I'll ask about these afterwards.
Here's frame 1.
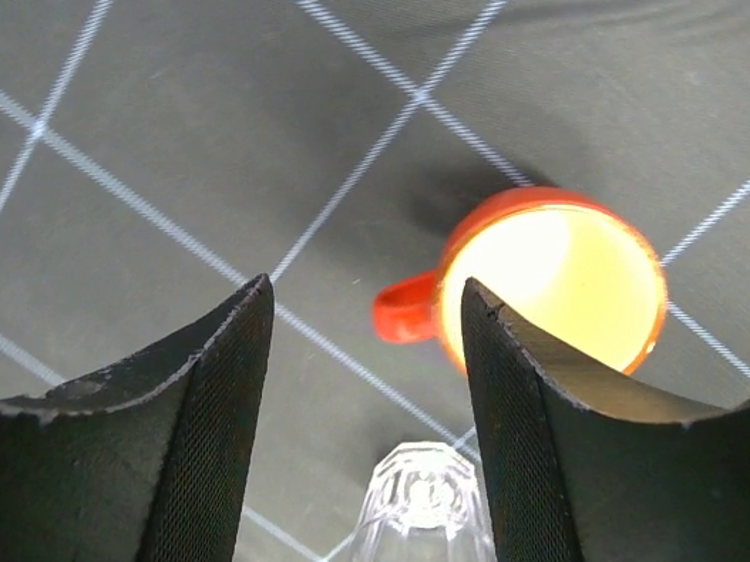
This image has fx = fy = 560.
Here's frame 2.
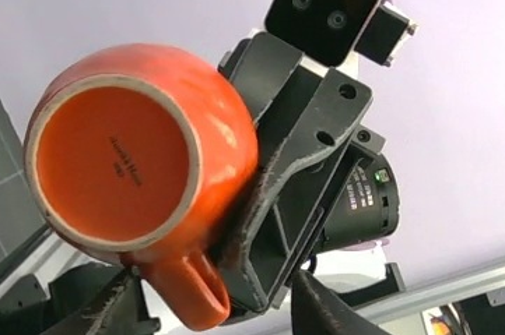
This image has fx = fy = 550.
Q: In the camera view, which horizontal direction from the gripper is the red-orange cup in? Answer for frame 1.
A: Right
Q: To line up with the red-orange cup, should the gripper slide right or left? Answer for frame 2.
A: Left
